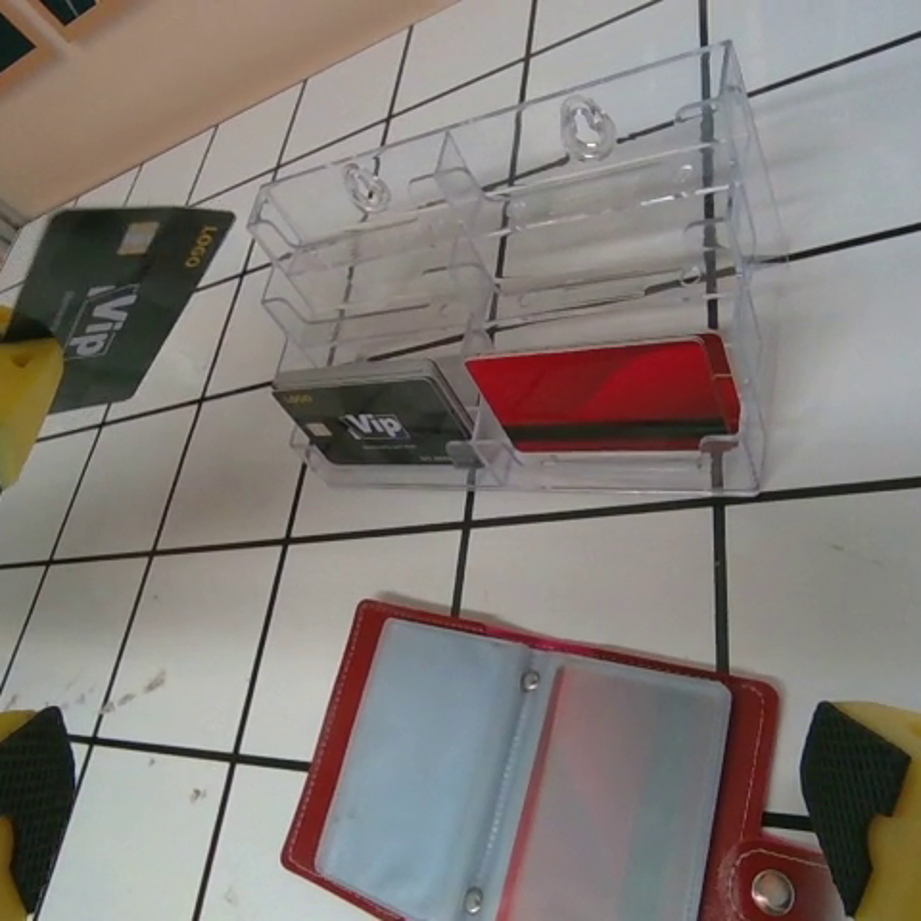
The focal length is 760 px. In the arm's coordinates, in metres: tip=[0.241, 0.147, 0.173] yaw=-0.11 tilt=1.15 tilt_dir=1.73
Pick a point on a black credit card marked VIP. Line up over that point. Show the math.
Black credit card marked VIP: at (121, 296)
Going straight down, the gripper lands at: (740, 876)
Error right in the picture: about -0.094 m
Error up in the picture: about 0.133 m
Picture right, in the arm's axes = (cos(yaw), sin(yaw)) = (cos(-0.11), sin(-0.11)) = (0.994, -0.110)
Picture up, in the arm's axes = (-sin(yaw), cos(yaw)) = (0.110, 0.994)
Move = error right * picture right + error up * picture up = -0.094 * (0.994, -0.110) + 0.133 * (0.110, 0.994) = (-0.079, 0.143) m
New position = tip + move = (0.241, 0.147) + (-0.079, 0.143) = (0.162, 0.290) m
Distance to move = sqrt((-0.079)^2 + 0.143^2) = 0.163 m
Already lined up (within 0.02 m)? 0.163 >= 0.02, so no
